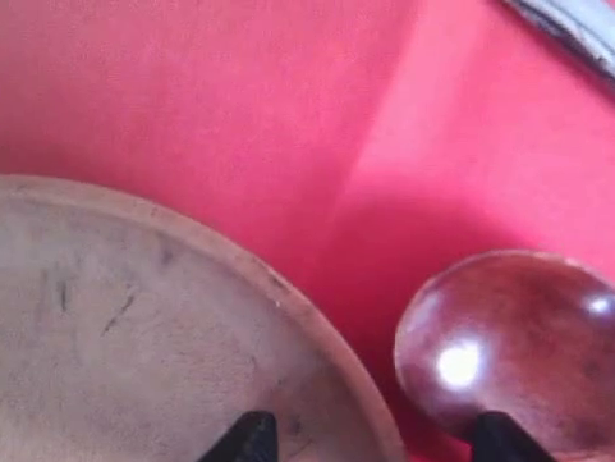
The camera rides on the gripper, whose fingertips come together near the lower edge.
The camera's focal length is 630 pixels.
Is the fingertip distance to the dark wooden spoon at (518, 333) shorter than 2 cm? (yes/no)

no

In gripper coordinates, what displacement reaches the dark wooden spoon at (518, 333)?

right by 2.6 cm; up by 2.3 cm; forward by 0.6 cm

